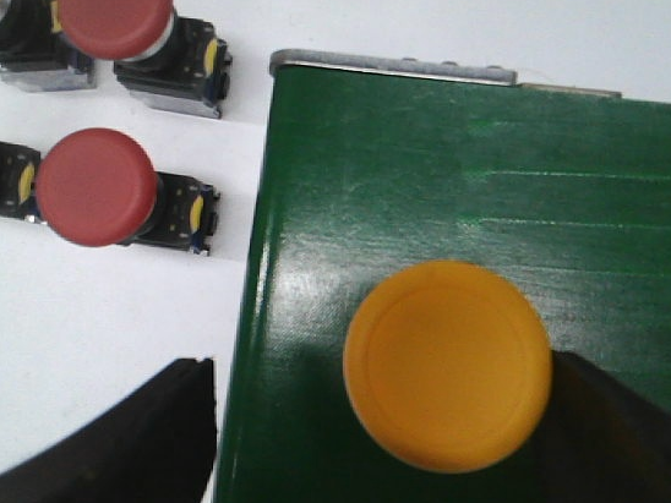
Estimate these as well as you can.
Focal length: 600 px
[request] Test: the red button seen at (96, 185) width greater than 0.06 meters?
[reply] No
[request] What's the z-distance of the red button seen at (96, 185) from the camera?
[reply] 18.9 centimeters
